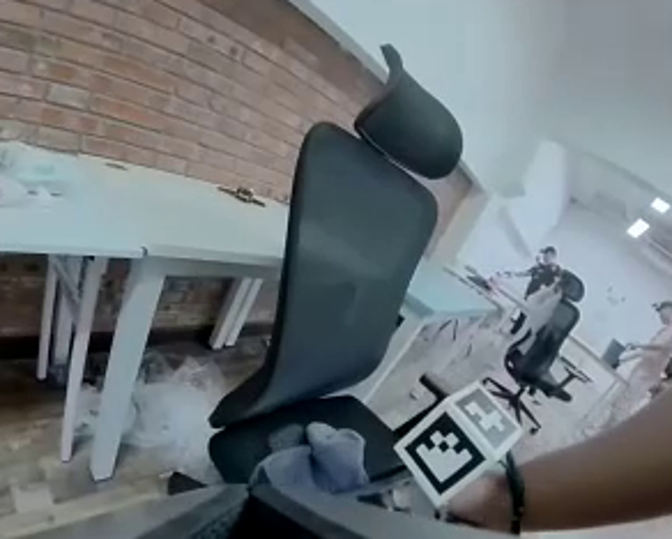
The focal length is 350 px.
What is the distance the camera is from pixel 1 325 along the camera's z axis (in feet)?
2.53

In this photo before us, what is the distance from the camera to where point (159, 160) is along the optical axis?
3.236ft

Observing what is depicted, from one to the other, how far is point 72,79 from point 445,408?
105.0 centimetres

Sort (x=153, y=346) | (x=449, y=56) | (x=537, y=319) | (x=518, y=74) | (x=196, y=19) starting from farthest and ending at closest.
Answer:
(x=537, y=319), (x=518, y=74), (x=449, y=56), (x=153, y=346), (x=196, y=19)

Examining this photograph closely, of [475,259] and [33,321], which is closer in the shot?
[33,321]

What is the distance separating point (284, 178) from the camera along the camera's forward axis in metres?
1.44

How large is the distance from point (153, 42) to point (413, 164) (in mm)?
764

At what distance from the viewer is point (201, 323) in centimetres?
148.8

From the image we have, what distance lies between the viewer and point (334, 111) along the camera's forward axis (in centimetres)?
145.4

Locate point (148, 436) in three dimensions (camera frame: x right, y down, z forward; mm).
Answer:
(-568, 525, 894)

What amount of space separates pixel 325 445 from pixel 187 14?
3.653ft

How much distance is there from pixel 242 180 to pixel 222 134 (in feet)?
0.69

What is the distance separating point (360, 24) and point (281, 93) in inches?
14.58

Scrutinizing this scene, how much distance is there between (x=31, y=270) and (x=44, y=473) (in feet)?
2.03

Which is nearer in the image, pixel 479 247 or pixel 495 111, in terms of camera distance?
pixel 495 111

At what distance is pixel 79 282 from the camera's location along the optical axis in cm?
57.1

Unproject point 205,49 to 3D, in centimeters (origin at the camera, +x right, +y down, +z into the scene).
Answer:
(-35.1, -67.9, 92.6)

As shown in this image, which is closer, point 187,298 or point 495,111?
point 187,298

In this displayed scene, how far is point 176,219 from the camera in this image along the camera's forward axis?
0.63 m

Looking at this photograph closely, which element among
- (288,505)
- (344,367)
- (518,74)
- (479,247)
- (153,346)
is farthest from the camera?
(479,247)

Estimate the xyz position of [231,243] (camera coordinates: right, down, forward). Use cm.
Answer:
(-19.9, -5.4, 65.4)

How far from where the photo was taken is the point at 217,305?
1512 mm

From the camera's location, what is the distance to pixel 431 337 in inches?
135.65
